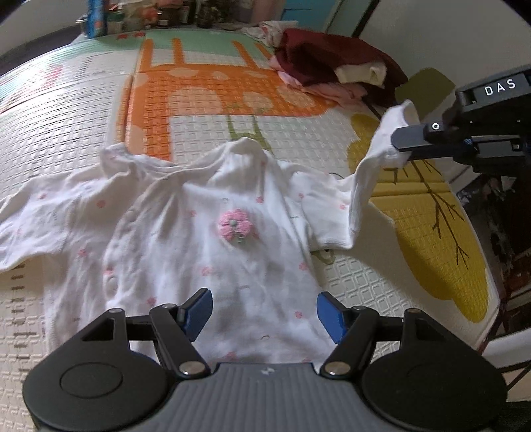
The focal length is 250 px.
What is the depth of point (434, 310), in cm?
26.0
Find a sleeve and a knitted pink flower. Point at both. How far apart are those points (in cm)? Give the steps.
Sleeve: at (368, 165), depth ≈ 18.8 cm
Knitted pink flower: at (234, 227), depth ≈ 20.5 cm
Difference across the image ≈ 12.2 cm
Depth difference = 20.5 − 18.8 = 1.7 cm
Straight-line distance = √(difference across the image² + depth difference²) = √(12.2² + 1.7²) = 12.3 cm
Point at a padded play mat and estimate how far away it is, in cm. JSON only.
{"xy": [83, 110], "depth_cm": 24.5}
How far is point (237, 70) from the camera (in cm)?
39.5
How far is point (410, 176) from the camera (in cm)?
38.0
